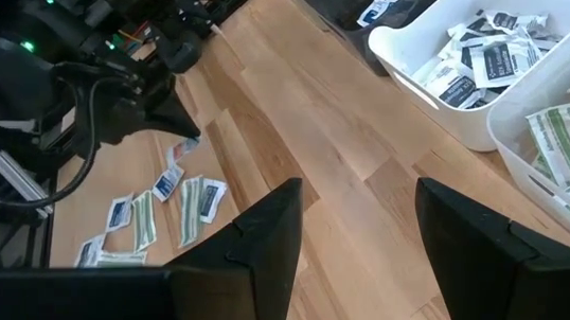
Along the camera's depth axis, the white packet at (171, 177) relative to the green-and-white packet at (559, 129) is farther.
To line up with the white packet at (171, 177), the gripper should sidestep left.
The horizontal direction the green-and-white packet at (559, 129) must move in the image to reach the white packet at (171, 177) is left.
